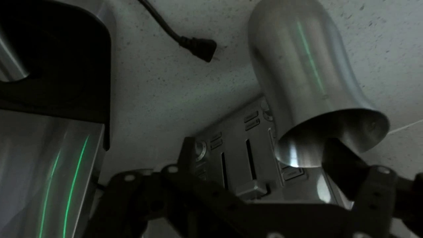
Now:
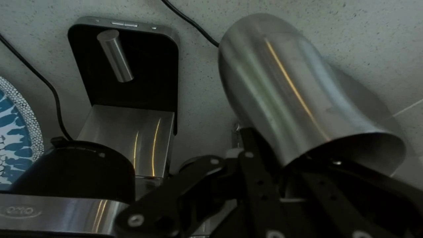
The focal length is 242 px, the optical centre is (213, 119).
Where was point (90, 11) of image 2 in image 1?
out of view
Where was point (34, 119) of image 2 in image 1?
out of view
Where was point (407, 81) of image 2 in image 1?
[396, 109]
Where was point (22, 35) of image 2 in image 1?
out of view
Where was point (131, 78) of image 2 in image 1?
[24, 75]
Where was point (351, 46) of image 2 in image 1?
[352, 63]
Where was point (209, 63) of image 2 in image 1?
[161, 60]
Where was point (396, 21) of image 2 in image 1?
[412, 40]
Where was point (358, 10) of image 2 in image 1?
[376, 18]
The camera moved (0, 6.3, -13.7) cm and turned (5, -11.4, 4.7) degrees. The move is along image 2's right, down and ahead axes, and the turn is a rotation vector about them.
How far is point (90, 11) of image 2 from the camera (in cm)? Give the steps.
Match in image 1: out of view, so can't triangulate
Estimated depth ≈ 38.5 cm
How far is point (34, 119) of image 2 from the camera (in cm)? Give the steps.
Match in image 1: out of view, so can't triangulate
Estimated depth ≈ 47.0 cm
